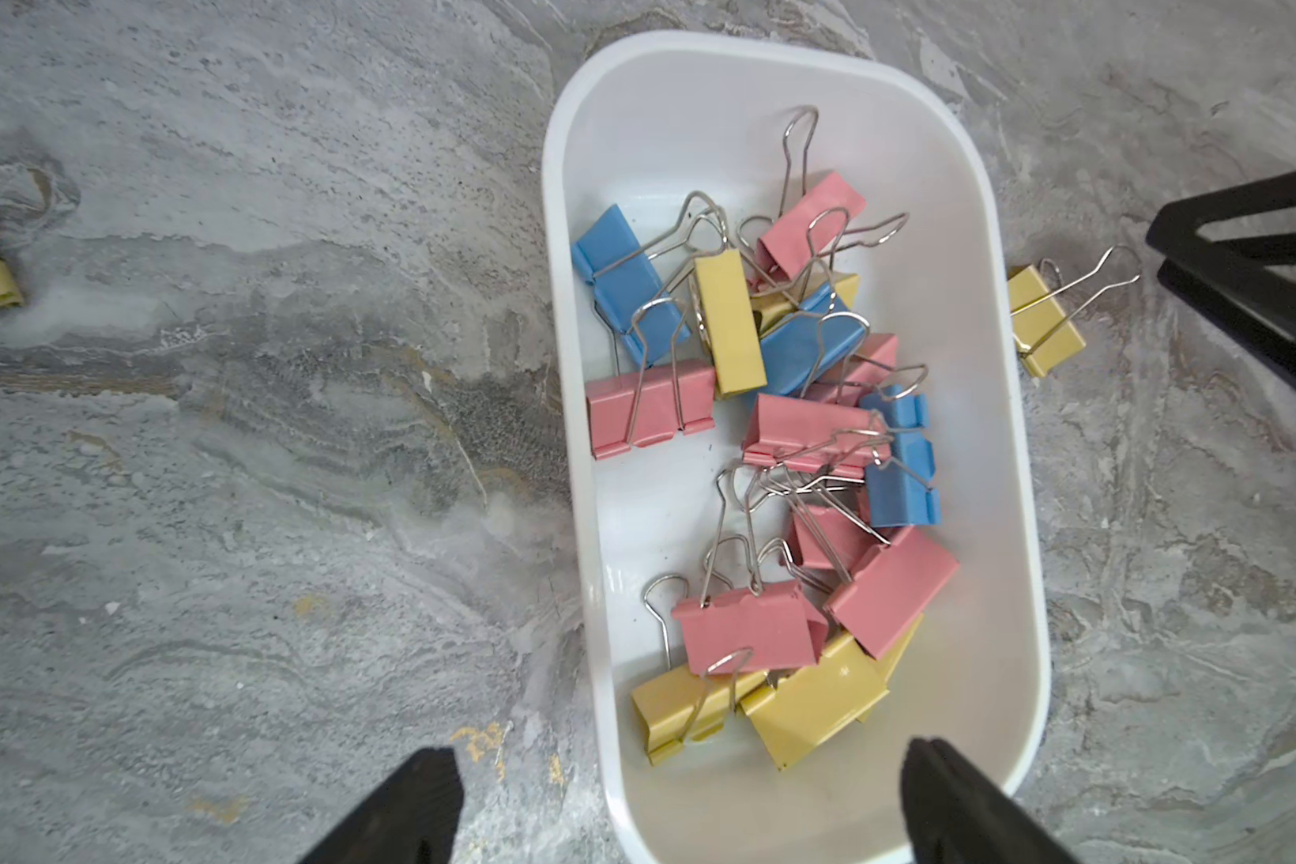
For my lab report, what is the width of the pastel clips?
A: 1.2 centimetres
B: 0.5 centimetres
C: 0.2 centimetres
D: 2.6 centimetres
D
How long is the pastel clips at its longest point?
A: 5.5 centimetres
B: 3.2 centimetres
A
Depth to the shallow white plastic storage box, please.
A: 37.8 centimetres
B: 17.7 centimetres
B
